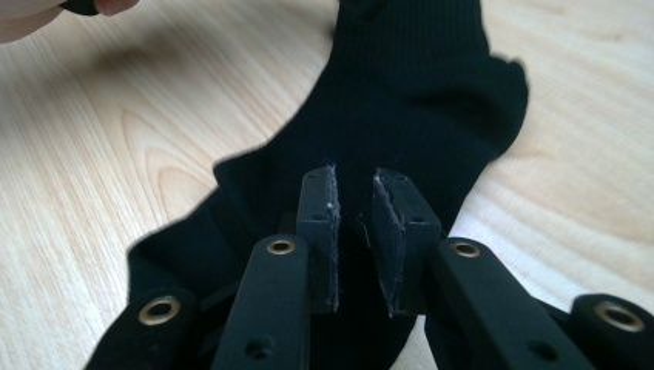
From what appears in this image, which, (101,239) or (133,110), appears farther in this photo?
(133,110)

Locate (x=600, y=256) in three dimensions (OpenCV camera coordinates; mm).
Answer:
(99, 26, 120)

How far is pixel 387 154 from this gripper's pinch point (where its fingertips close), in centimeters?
3.7

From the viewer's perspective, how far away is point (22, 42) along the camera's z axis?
0.202 metres

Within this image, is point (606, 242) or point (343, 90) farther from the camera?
point (343, 90)

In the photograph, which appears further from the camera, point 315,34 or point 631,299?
point 315,34

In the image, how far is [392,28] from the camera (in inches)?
6.98

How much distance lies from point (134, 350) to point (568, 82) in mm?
201

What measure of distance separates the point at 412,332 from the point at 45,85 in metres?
0.220

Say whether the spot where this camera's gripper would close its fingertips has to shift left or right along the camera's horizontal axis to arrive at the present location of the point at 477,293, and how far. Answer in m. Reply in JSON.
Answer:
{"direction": "right", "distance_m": 0.017}

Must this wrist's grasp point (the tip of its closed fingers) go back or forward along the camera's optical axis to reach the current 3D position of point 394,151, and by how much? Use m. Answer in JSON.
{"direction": "forward", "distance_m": 0.027}

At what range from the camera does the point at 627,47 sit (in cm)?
17.4

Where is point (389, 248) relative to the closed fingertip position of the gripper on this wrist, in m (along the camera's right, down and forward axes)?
(0.007, 0.010, -0.028)

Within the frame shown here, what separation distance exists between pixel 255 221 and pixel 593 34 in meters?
0.203

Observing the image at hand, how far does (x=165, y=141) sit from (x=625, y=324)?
168mm

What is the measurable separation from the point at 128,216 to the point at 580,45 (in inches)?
9.32

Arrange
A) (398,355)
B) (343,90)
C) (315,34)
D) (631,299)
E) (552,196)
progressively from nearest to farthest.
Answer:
(398,355)
(631,299)
(552,196)
(343,90)
(315,34)

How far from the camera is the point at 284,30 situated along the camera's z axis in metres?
0.195

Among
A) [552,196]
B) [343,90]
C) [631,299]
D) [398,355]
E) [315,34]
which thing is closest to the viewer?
[398,355]

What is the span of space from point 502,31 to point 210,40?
16.5 centimetres

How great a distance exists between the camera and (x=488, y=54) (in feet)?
0.563

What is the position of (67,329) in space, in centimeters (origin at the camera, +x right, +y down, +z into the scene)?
(-9.1, 5.1, 11.7)

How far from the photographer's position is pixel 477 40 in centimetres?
17.5

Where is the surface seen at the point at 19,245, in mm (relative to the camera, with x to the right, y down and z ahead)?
(-124, 25, 135)

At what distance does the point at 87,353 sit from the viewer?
0.372ft

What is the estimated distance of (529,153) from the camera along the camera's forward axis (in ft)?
0.471

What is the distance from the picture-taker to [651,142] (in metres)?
0.144
